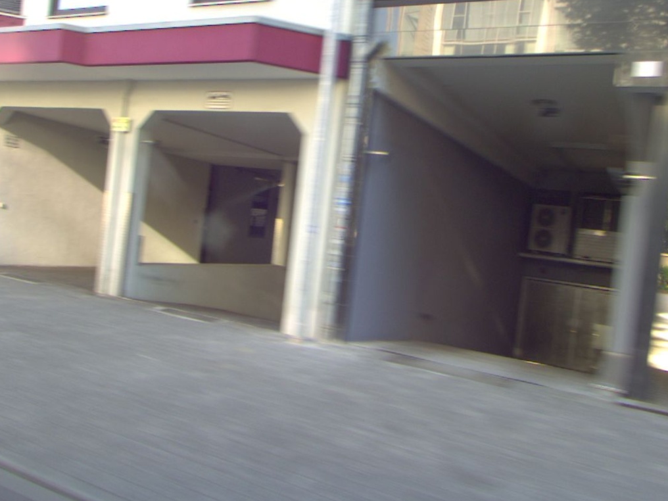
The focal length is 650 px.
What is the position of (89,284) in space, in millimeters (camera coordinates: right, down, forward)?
(-4417, 585, 11457)

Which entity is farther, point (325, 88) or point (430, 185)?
point (430, 185)

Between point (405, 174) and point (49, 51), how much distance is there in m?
5.53

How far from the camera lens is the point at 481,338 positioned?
15515 millimetres

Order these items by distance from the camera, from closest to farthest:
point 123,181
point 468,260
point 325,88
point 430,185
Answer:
point 325,88 → point 123,181 → point 430,185 → point 468,260

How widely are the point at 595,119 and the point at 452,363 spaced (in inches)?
225

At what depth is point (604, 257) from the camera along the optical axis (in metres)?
17.3

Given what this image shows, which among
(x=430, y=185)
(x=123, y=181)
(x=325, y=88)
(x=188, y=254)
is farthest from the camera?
(x=188, y=254)

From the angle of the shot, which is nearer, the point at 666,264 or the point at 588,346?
the point at 666,264

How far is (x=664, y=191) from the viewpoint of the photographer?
7.21 meters

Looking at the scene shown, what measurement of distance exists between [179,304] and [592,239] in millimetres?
11270

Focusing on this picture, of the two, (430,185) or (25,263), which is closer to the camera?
(430,185)

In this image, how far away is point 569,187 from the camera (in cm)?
1877

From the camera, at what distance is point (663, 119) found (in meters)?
7.26

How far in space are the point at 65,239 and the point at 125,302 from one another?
4661 mm

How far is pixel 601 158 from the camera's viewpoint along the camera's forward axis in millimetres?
15572

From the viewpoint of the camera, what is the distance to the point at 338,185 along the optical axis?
27.6ft

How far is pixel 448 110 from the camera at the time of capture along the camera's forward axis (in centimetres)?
1093

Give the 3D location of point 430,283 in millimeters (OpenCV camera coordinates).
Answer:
(1688, 548, 11569)

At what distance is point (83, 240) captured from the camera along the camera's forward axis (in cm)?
1406

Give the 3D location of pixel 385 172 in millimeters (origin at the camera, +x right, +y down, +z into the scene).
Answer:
(702, -1044, 9075)

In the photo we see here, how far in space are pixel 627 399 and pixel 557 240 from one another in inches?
443

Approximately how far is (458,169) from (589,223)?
7003 mm
